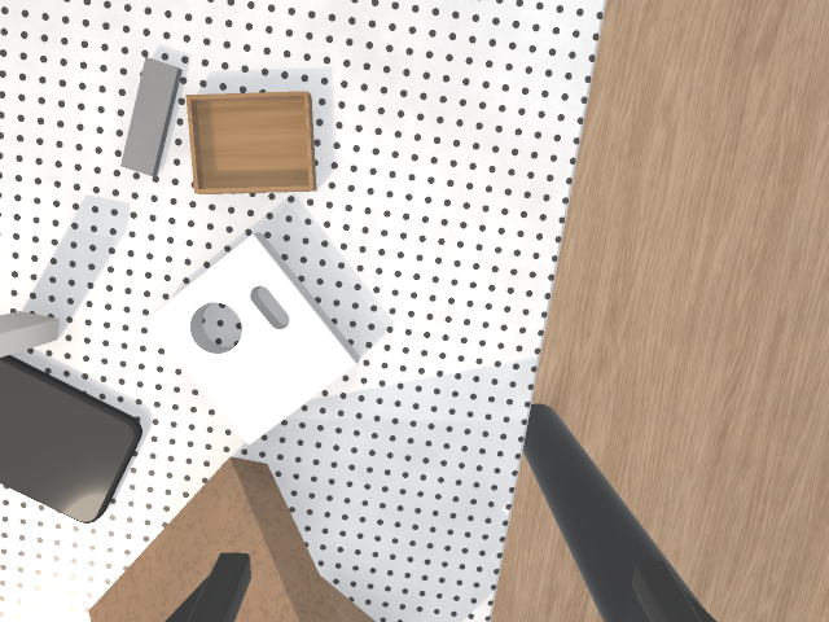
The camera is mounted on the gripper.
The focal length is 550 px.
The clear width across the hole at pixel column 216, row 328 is 2.9cm.
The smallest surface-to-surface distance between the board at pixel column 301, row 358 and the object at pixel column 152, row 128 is 6.1cm.
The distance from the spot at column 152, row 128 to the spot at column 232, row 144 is 4.4cm.
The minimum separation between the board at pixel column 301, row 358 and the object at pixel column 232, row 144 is 2.3cm.
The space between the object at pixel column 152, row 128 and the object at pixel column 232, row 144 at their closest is 1.0cm.
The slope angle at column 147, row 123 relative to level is 0 deg.
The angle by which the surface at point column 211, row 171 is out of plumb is 90 deg.
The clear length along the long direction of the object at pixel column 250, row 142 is 6.2cm.
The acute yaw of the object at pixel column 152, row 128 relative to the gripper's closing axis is 74 deg.
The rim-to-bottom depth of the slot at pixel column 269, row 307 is 1.5cm.
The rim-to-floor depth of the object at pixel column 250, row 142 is 0.8cm.
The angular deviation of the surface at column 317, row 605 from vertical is 0 deg.
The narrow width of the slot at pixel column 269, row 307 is 1.1cm.
